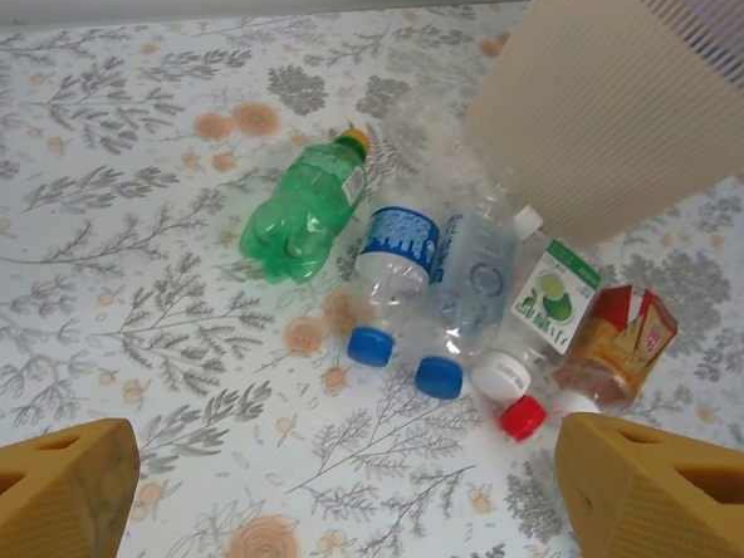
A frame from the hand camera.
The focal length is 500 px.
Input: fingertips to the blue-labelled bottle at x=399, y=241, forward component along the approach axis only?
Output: The forward offset of the blue-labelled bottle at x=399, y=241 from the gripper's fingertips along the gripper's axis is 25.9 cm.
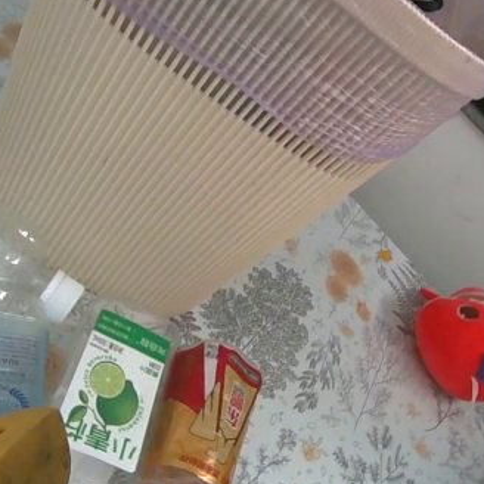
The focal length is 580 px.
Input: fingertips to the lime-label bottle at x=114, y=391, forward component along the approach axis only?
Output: The forward offset of the lime-label bottle at x=114, y=391 from the gripper's fingertips along the gripper's axis is 19.8 cm.
